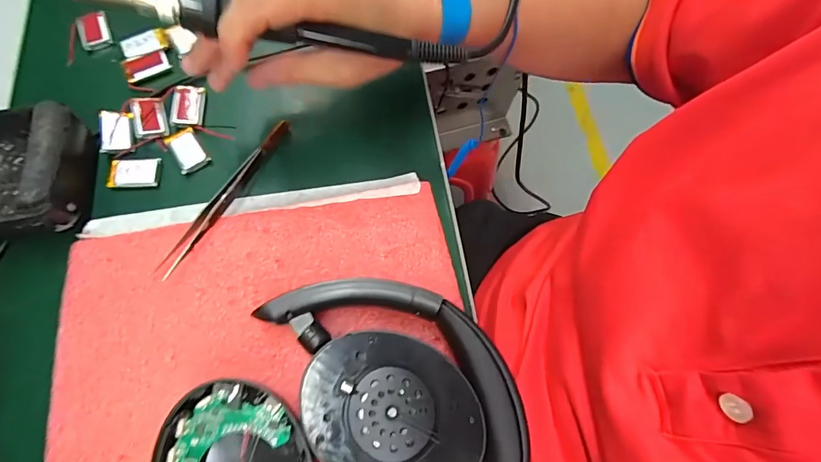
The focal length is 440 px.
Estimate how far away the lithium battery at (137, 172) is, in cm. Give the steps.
Edge pixels: (108, 175), (159, 173)
Actual size parallel to the image plane ≈ 3.4 cm
Size in pixels = √((159 - 108)² + (175 - 173)²) = 51 px
Distance from the camera = focal length × actual size / size in pixels = 440 × 3.4 / 51 = 29.3 cm
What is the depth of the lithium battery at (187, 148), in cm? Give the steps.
Edge pixels: (177, 131), (199, 170)
Actual size parallel to the image plane ≈ 2.9 cm
Size in pixels = √((199 - 177)² + (170 - 131)²) = 45 px
Distance from the camera = focal length × actual size / size in pixels = 440 × 2.9 / 45 = 28.4 cm
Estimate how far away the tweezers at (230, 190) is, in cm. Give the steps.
Edge pixels: (286, 120), (158, 269)
Actual size parallel to the image plane ≈ 12.3 cm
Size in pixels = √((286 - 158)² + (269 - 120)²) = 196 px
Distance from the camera = focal length × actual size / size in pixels = 440 × 12.3 / 196 = 27.6 cm
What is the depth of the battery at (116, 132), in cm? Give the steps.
Edge pixels: (113, 111), (113, 153)
Actual size parallel to the image plane ≈ 2.9 cm
Size in pixels = 153 - 111 = 42 px
Distance from the camera = focal length × actual size / size in pixels = 440 × 2.9 / 42 = 30.4 cm
